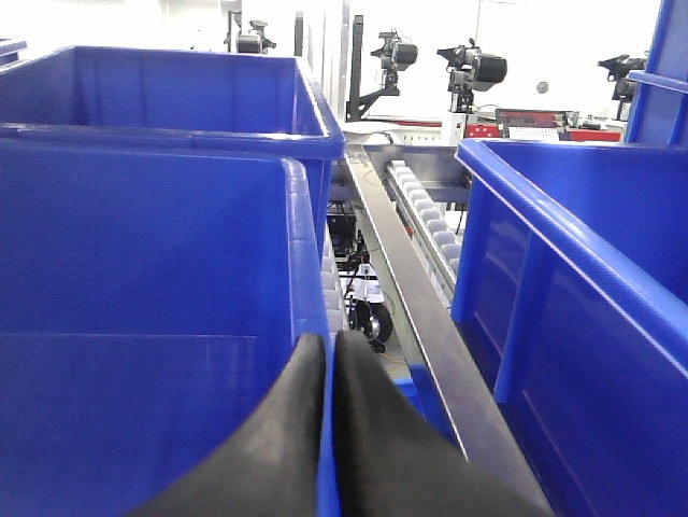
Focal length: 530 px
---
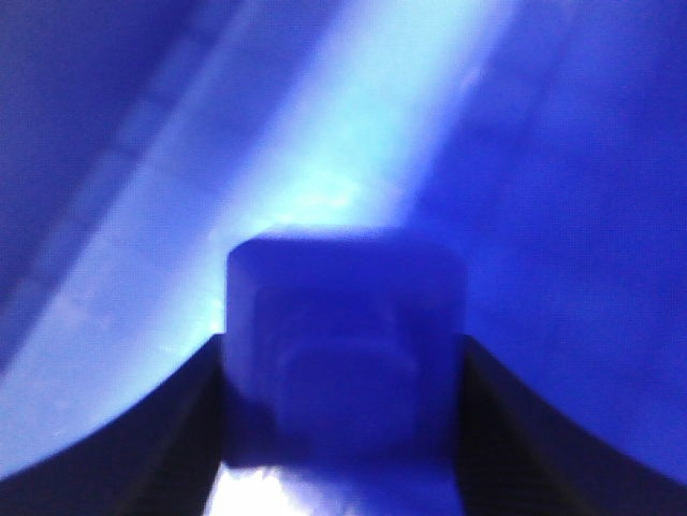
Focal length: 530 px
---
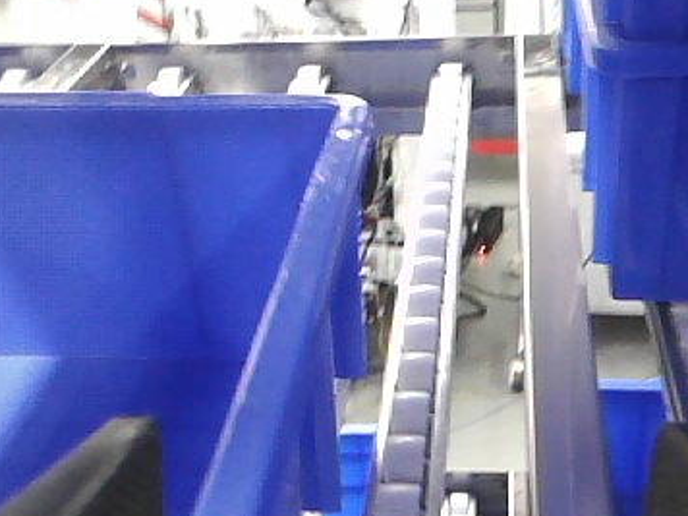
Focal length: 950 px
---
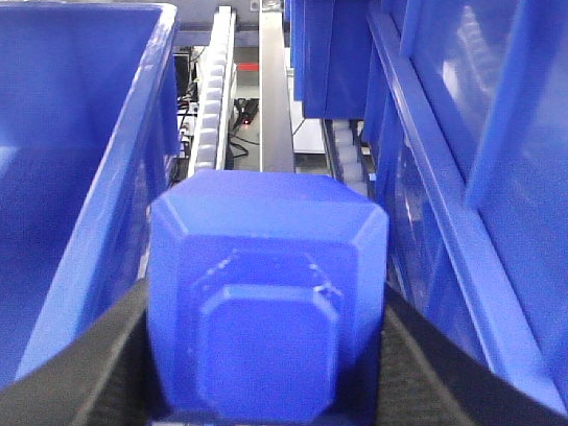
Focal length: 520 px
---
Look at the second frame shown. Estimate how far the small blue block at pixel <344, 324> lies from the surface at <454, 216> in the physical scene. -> 0.106 meters
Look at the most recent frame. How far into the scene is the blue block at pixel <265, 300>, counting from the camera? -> 0.090 meters
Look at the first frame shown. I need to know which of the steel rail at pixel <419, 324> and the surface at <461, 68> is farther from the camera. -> the surface at <461, 68>
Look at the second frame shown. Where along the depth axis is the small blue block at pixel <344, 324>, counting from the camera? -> 0.097 meters
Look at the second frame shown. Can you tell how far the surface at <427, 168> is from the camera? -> 0.199 meters
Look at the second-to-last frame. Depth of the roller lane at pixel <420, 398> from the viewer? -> 0.572 meters
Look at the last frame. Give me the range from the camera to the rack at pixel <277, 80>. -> 0.723 meters
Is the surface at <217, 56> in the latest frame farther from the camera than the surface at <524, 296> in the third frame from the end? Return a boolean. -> true
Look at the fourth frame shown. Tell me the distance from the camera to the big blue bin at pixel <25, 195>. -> 0.540 meters
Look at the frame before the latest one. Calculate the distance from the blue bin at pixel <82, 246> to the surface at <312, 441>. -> 0.206 meters
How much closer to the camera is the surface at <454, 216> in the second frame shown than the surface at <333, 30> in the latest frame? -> 0.390 meters
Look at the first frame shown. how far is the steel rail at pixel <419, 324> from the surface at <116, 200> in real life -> 0.261 meters
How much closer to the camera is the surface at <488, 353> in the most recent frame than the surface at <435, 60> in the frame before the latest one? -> 0.743 meters
